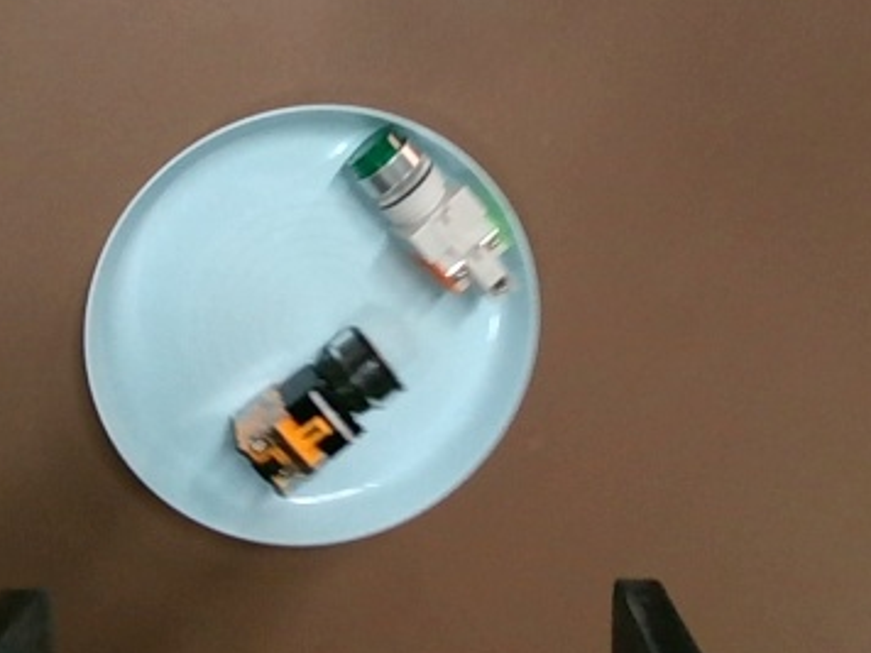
1. how do i move the hand so it points straight at the blue plate near (x=187, y=309), left/right and up/down
76 mm left / 17 mm up.
2. Is the fingertip distance to the white-and-green component near (x=429, y=209) shorter than 300 mm?
Yes.
3. How far ahead of your fingertips is the orange switch near (x=314, y=409), counting only the way the gripper faces?
208 mm.
4. What's the depth of the blue plate near (x=187, y=309) in this frame?
382 mm.
